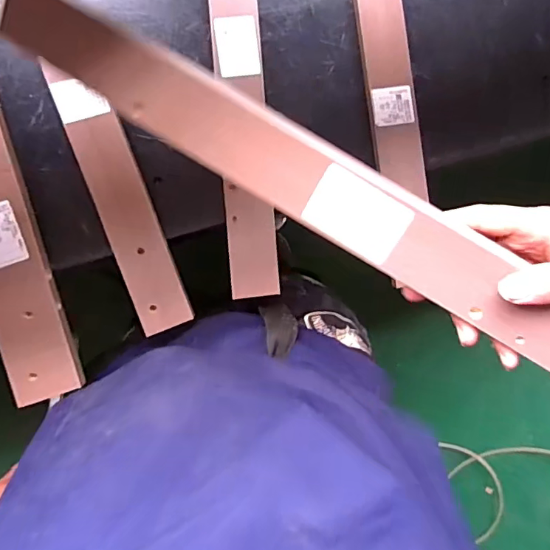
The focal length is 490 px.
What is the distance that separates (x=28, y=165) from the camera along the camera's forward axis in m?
0.504

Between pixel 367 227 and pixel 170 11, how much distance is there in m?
0.352

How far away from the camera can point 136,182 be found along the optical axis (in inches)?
19.42

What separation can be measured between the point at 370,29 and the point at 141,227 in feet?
1.050

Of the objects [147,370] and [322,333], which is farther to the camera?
[322,333]

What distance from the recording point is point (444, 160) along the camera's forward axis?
0.523m

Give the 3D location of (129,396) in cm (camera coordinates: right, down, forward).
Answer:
(-9.6, 7.9, 35.8)

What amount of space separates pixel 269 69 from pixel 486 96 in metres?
0.257

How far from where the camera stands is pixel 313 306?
57.3 centimetres

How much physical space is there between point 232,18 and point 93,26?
0.207 m

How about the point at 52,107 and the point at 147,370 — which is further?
the point at 52,107

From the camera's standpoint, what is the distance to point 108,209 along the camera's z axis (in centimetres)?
49.4

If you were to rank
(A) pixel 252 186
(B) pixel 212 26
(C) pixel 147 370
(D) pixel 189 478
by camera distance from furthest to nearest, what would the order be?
(B) pixel 212 26, (C) pixel 147 370, (A) pixel 252 186, (D) pixel 189 478

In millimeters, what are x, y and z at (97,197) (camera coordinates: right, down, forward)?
(-172, -80, 489)

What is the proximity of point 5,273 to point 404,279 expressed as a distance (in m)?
0.390

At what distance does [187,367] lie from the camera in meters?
0.380

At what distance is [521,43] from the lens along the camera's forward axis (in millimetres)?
517

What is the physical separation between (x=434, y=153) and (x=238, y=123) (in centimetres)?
29.5

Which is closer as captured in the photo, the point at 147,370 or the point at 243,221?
the point at 147,370

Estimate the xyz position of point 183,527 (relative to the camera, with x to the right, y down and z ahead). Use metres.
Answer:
(-0.041, 0.115, 0.254)

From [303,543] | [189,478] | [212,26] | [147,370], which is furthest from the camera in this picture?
[212,26]

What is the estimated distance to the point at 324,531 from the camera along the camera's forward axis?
0.816ft

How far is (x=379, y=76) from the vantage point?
0.495 meters
